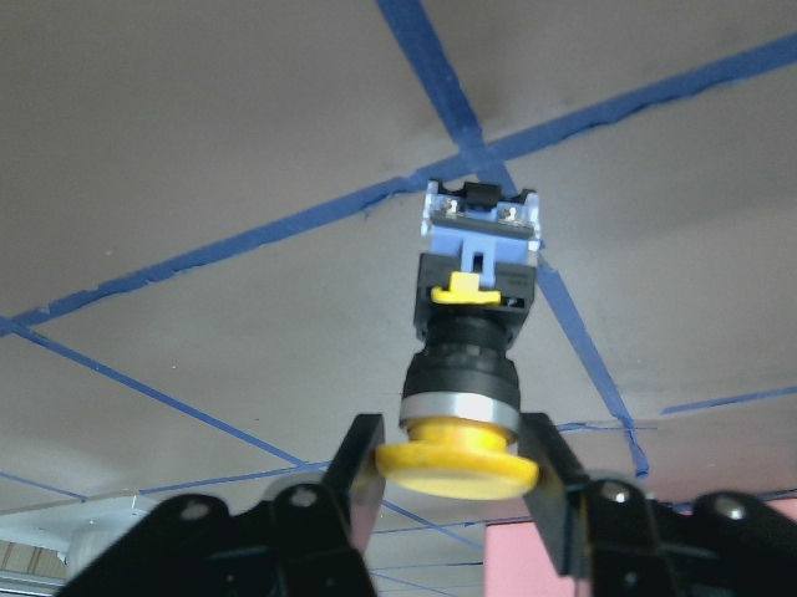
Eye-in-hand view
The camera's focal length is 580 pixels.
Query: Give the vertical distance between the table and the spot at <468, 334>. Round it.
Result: 0.07 meters
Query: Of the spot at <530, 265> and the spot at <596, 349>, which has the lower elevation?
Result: The spot at <596, 349>
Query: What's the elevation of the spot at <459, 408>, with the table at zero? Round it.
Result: 0.09 meters
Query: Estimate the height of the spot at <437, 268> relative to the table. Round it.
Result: 0.05 meters
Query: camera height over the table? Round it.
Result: 0.14 meters
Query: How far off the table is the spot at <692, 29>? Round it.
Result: 0.00 meters
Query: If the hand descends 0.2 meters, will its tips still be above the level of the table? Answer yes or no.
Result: No
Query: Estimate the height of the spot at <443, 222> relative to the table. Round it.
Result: 0.04 meters
